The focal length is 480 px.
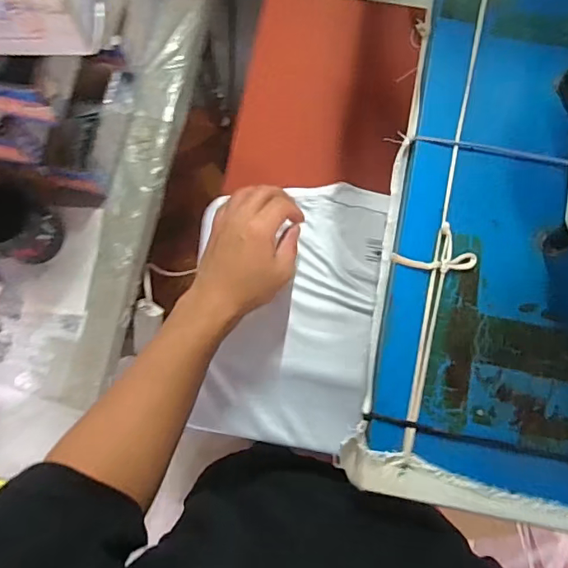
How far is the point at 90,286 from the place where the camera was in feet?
2.154

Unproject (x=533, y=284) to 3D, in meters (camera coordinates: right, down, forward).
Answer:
(0.208, 0.000, 0.403)

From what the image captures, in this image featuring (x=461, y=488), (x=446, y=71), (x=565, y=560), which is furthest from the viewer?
(x=565, y=560)

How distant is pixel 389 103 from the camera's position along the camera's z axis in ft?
1.758

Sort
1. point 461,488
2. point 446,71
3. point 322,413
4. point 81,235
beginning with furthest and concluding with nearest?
point 81,235, point 322,413, point 446,71, point 461,488

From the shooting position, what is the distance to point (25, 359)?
0.639 metres

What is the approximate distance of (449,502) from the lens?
36.9 cm

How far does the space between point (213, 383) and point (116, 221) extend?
297mm

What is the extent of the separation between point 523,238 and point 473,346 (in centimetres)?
10.5

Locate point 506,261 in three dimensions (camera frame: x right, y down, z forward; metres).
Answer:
(0.188, -0.019, 0.407)

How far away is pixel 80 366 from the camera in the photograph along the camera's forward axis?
25.09 inches

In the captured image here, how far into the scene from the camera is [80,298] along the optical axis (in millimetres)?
654

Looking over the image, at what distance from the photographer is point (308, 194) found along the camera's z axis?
0.541 meters

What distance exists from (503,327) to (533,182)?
0.136 metres

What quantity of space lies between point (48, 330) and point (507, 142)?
0.594m

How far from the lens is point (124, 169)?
2.249ft

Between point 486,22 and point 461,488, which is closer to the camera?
point 461,488

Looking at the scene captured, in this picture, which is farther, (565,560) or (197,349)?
(565,560)

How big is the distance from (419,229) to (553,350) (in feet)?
0.479

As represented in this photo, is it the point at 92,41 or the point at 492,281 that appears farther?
the point at 92,41

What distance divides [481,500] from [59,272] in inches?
22.57

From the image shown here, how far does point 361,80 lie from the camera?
55.1cm

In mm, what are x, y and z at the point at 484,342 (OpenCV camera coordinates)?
(164, 48, 394)
